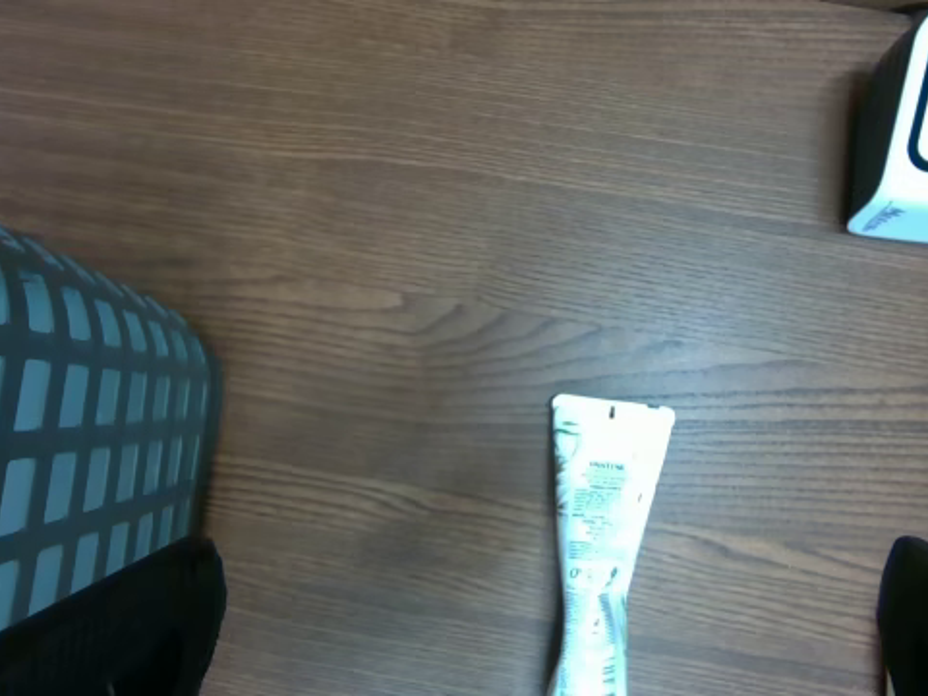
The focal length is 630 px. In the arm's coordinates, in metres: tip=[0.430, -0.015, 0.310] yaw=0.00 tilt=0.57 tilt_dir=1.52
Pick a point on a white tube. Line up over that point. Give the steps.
White tube: pixel (609, 434)
Spot straight below the gripper: (523, 456)
Gap right in the image ≈ 0.054 m
Gap up in the image ≈ 0.015 m
Image right, in the arm's axes = (cos(yaw), sin(yaw)) = (cos(0.00), sin(0.00)) = (1.000, 0.000)
Image up, in the arm's axes = (-sin(yaw), cos(yaw)) = (0.000, 1.000)
Move = gap right × image right + gap up × image up = 0.054 × (1.000, 0.000) + 0.015 × (0.000, 1.000) = (0.054, 0.015) m
Goal = tip + move = (0.430, -0.015) + (0.054, 0.015) = (0.484, 0.000) m
Length of the move = √(0.054² + 0.015²) = 0.056 m
Already lined up (within 0.02 m)? 0.056 ≥ 0.02, so no
